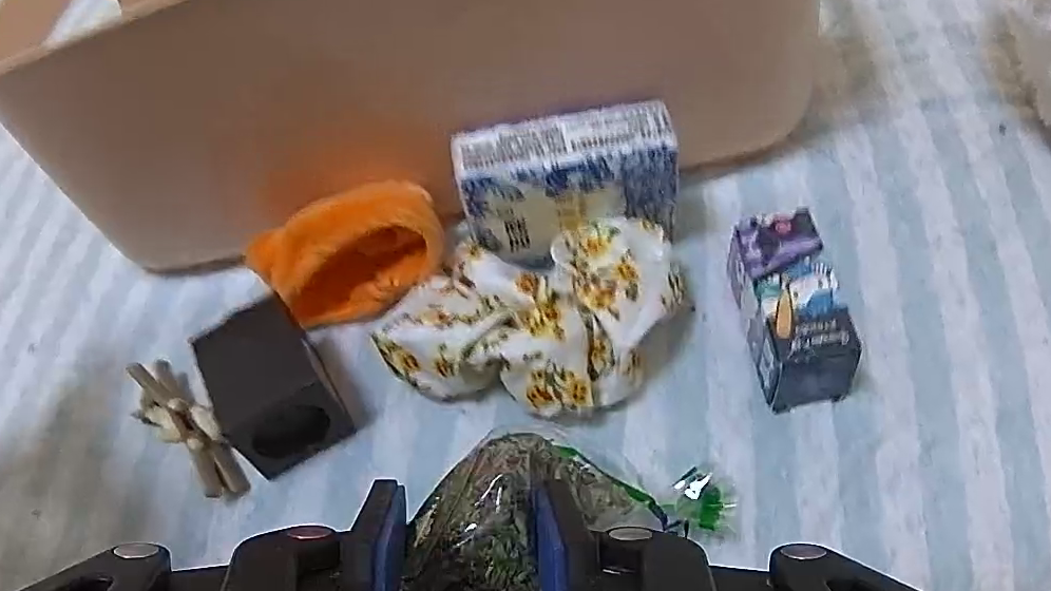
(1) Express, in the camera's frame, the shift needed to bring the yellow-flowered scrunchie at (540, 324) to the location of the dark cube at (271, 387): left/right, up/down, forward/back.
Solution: Left: 7.4 centimetres / down: 1.8 centimetres / forward: 1.1 centimetres.
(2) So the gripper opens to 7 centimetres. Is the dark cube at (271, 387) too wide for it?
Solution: No.
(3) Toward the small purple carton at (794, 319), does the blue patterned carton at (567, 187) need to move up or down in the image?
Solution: Down.
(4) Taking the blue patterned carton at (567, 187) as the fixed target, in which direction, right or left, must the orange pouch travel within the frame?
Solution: Right.
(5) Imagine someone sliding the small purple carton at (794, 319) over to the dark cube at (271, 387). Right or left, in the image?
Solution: Left.
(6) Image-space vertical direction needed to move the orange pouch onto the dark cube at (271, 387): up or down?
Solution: Down.
